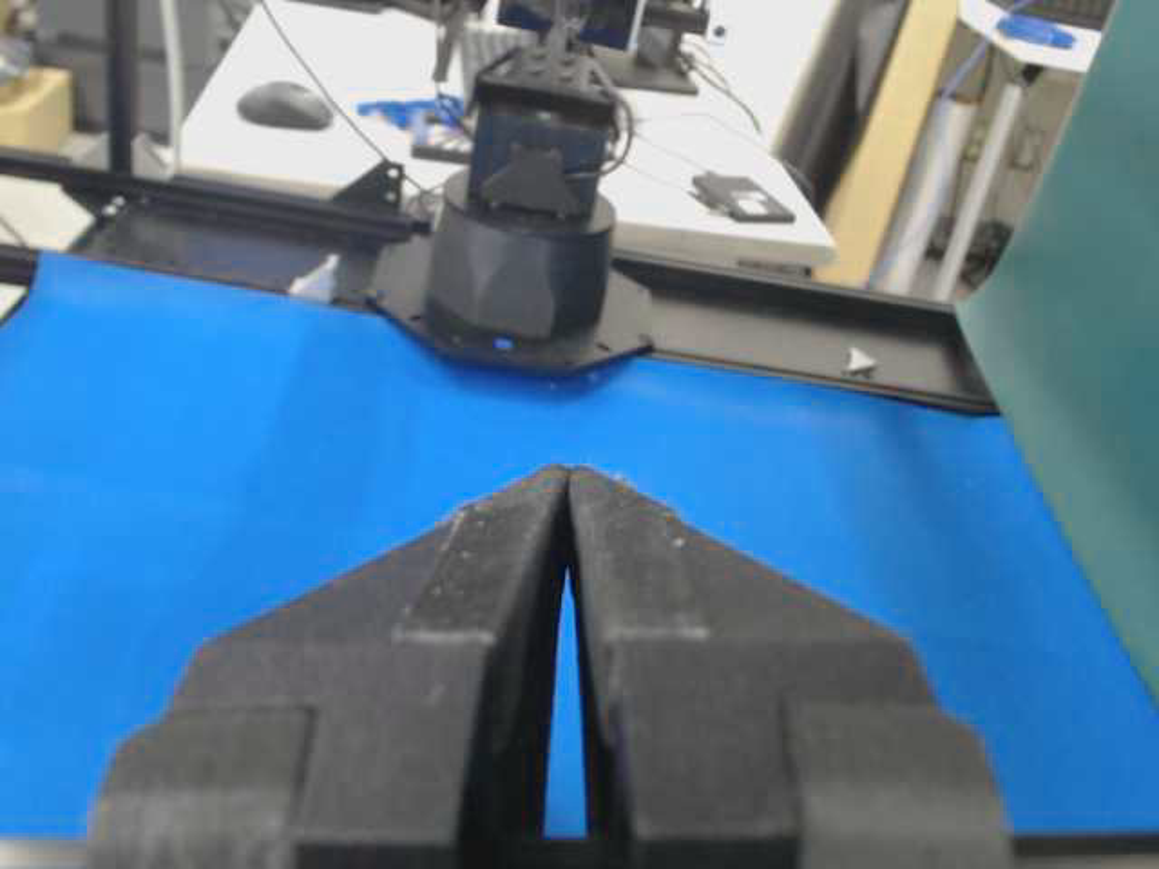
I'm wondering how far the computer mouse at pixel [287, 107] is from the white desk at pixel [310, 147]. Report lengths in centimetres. 6.3 cm
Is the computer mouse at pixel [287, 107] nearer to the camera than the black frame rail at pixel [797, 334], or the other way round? the black frame rail
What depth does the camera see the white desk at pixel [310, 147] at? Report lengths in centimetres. 103.1 cm
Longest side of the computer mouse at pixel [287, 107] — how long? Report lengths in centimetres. 8.0 cm
